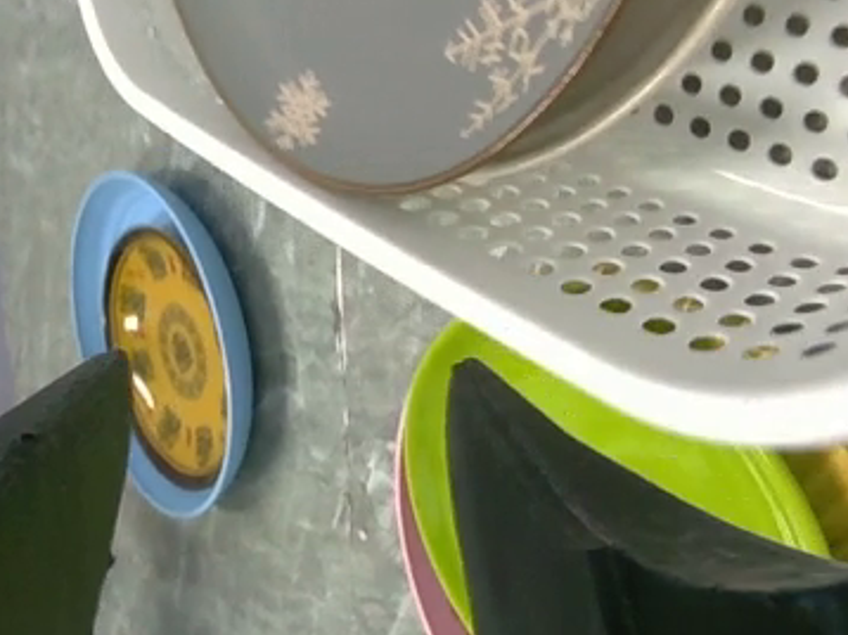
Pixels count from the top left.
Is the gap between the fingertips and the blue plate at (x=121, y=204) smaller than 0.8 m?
yep
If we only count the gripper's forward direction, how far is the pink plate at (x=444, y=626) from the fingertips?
The pink plate at (x=444, y=626) is 1.5 in ahead.
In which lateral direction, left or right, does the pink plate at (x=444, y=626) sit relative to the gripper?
Should be right.
